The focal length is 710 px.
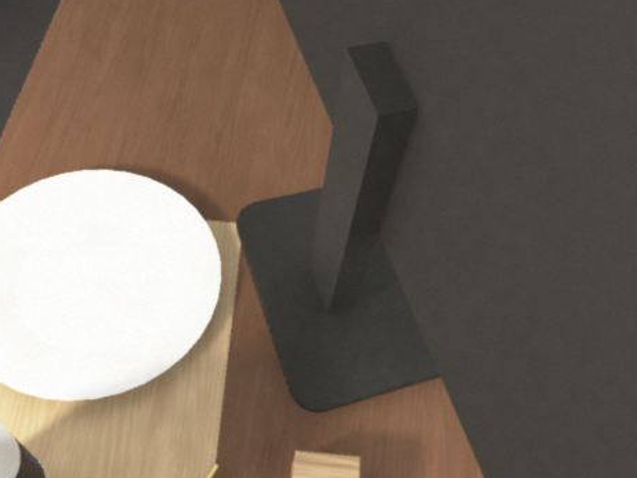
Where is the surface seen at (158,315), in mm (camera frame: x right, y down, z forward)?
(-143, 69, 630)

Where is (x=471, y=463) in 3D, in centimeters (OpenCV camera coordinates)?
(13.1, 19.1, 59.3)

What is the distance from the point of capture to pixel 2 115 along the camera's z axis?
1.892m

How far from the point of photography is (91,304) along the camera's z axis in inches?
24.84

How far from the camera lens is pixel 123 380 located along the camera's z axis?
58.4 cm

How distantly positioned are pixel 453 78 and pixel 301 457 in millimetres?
309

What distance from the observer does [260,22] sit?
84.3cm

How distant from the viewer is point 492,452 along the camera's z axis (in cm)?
42.7

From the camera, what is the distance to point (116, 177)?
68.7 centimetres

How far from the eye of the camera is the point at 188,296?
63.6 cm

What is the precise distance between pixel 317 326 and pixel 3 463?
0.279 m

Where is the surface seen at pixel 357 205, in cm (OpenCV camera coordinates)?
(2.7, -2.3, 49.0)

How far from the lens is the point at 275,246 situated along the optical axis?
67.3cm

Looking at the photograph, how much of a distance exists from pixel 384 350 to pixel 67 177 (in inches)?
13.47

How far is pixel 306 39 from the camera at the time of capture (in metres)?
0.606
